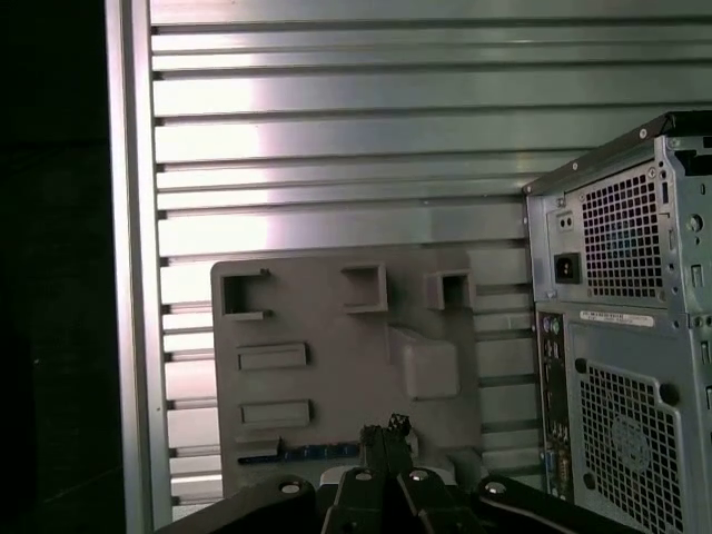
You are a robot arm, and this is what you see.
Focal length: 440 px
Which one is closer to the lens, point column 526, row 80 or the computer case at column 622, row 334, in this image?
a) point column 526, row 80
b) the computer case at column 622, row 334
b) the computer case at column 622, row 334
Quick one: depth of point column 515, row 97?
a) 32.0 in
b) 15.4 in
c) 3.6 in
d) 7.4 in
b) 15.4 in
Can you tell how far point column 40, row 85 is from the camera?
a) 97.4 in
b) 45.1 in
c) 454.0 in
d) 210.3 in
b) 45.1 in
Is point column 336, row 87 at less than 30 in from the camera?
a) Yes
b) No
a) Yes
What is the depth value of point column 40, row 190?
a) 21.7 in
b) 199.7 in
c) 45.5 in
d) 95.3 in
c) 45.5 in
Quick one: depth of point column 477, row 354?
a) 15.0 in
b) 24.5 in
a) 15.0 in
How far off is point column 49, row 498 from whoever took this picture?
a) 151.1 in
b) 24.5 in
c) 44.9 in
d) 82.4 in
c) 44.9 in
